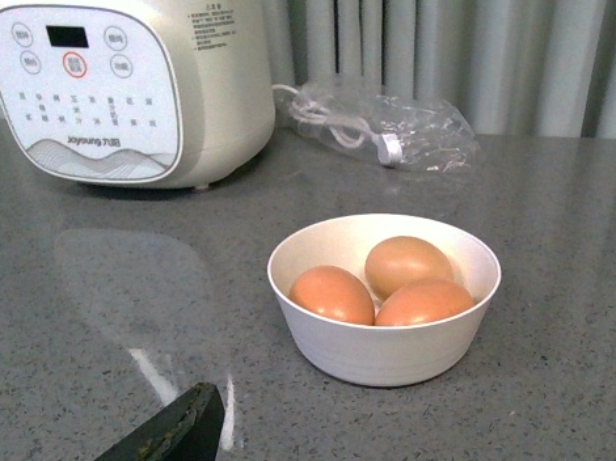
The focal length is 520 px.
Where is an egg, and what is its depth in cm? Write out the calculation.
Position in the image: (330, 292)
Edge pixels: (296, 280), (374, 306)
Span in the image = sqrt((374 - 296)**2 + (306 - 280)**2) = 82 px
True span ~ 4.2 cm
Depth = focal length * true span / span in the image = 520 * 4.2 / 82 = 26.6 cm
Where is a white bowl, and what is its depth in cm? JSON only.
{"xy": [365, 355], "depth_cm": 23.3}
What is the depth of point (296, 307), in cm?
23.2
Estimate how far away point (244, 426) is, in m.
0.233
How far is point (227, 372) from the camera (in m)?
0.264
